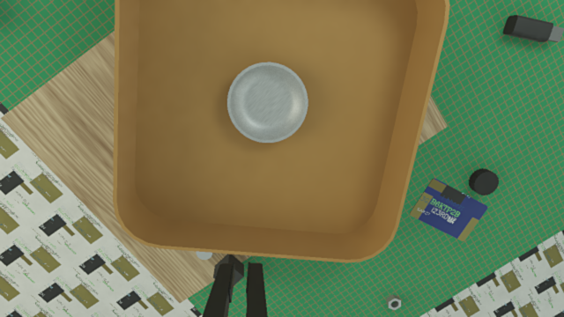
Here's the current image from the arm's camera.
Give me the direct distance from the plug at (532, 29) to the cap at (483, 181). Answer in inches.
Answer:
Approx. 6.7 in.
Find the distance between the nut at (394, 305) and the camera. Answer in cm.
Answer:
Approx. 48.6 cm.
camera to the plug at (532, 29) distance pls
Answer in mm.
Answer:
Approx. 384 mm.
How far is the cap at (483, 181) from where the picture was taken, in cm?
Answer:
Approx. 43.6 cm.
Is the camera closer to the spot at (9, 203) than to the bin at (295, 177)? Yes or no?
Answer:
No.
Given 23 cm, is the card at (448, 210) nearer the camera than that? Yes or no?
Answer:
No.
